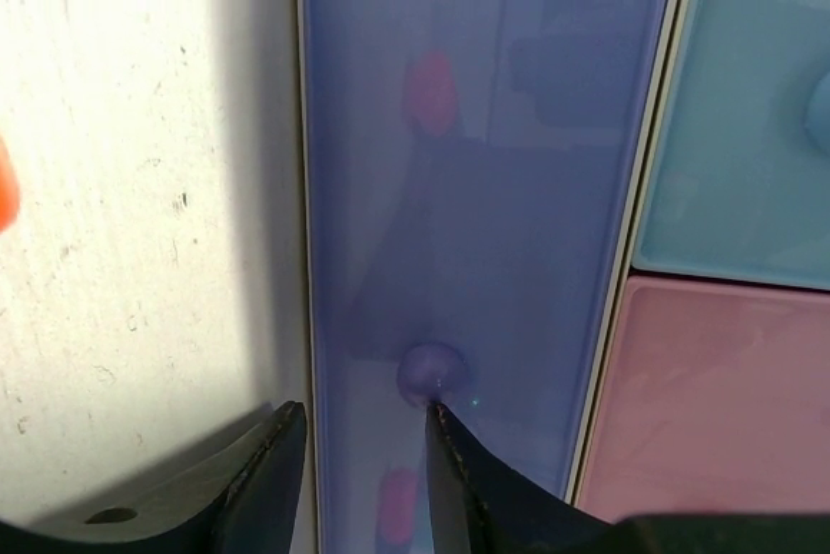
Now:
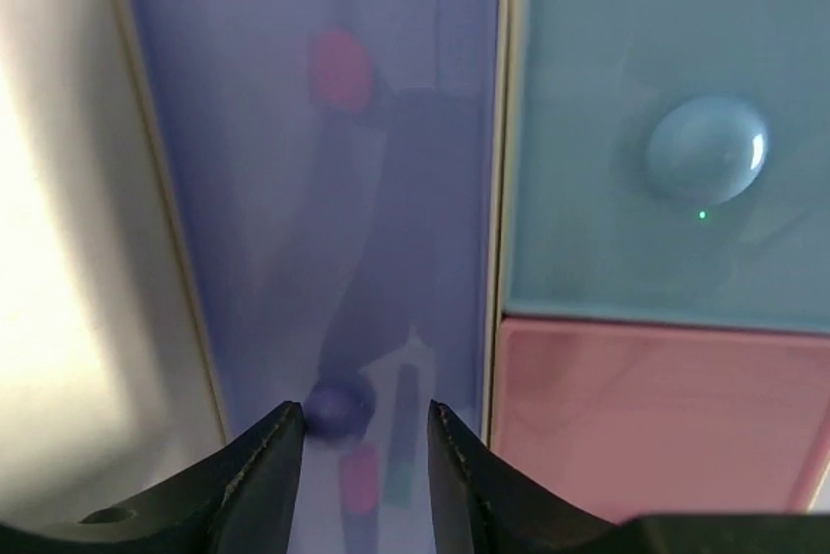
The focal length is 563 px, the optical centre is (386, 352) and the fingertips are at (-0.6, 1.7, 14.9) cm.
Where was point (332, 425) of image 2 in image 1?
[429, 380]
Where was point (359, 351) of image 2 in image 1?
[461, 311]
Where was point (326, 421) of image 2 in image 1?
[424, 376]
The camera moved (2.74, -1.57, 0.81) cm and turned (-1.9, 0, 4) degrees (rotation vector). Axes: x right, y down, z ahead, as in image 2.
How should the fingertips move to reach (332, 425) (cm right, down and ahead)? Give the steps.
Match in image 1: (429, 380)
Lens distortion: small
Without the rotation = (429, 380) rotated by (1.9, 0, -4) degrees = (430, 358)
Disparity in x = 430 - 332 = 98 px
Pixels from centre = 430 - 386 = 44 px
Depth = (focal length * move right - pixels from centre * move ahead) / disparity = (563 * 2.74 - 44 * 0.81) / 98 = (1542.62 - 35.64) / 98 = 1506.98 / 98 = 15.4 cm
Right of the camera = (x - centre x) * depth / focal length = (332 - 386) * 15.4 / 563 = -1.5 cm
Down from the camera = (y - centre y) * depth / focal length = (425 - 352) * 15.4 / 563 = 2.0 cm
Offset = (right, down, depth) - fingertips = (-1.5, 2.0, 15.4) - (-0.6, 1.7, 14.9) = (-0.9, 0.3, 0.5) cm
Is that point where the fingertips would close? yes
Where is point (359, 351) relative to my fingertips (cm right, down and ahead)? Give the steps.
Match in image 1: (461, 311)
Lens distortion: small
Without the rotation = (461, 311) rotated by (1.9, 0, -4) degrees = (458, 287)
Disparity in x = 458 - 359 = 99 px
Pixels from centre = 458 - 386 = 72 px
Depth = (focal length * move right - pixels from centre * move ahead) / disparity = (563 * 2.74 - 72 * 0.81) / 99 = (1542.62 - 58.32) / 99 = 1484.3 / 99 = 15.0 cm
Right of the camera = (x - centre x) * depth / focal length = (359 - 386) * 15.0 / 563 = -0.7 cm
Down from the camera = (y - centre y) * depth / focal length = (351 - 352) * 15.0 / 563 = 0.0 cm
Offset = (right, down, depth) - fingertips = (-0.7, 0.0, 15.0) - (-0.6, 1.7, 14.9) = (-0.1, -1.7, 0.1) cm
Is that point where the fingertips would close? maybe
